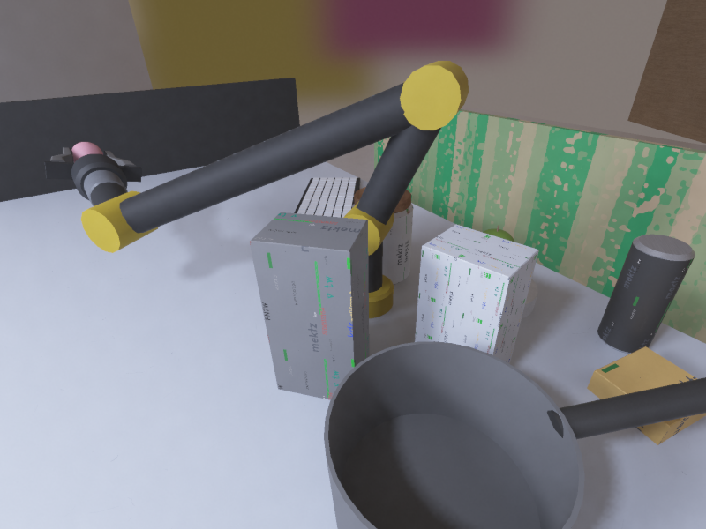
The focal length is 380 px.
(1) For the box at pixel 473,290 and the can at pixel 644,291, which is farther from the camera?
Solution: can
(2) Which sits further from the lens, the spot at 55,99 or the spot at 538,437?
Solution: spot at 55,99
(3) Estimate how far from the lens the spot at 326,370 is. (in meters) Leave out the unit.
Solution: 0.377
(4) What is the depth value of the spot at 151,311, in meters? Leave out the unit.
Solution: 0.541
(5) For this image, determine the depth of the spot at 627,499. (in meters) Leave out the unit.
Solution: 0.308
(6) Please tell me whether the spot at 35,315 or the spot at 647,490 is farther from the camera.
Solution: spot at 35,315
